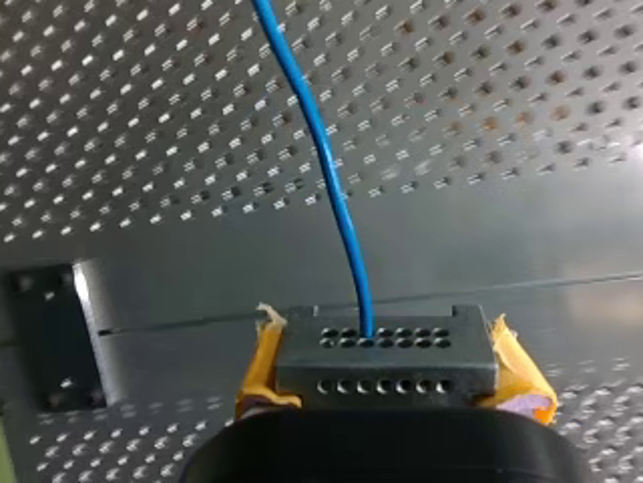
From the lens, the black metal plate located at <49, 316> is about 15.6 inches away.
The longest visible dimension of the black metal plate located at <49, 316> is 3.8 inches.
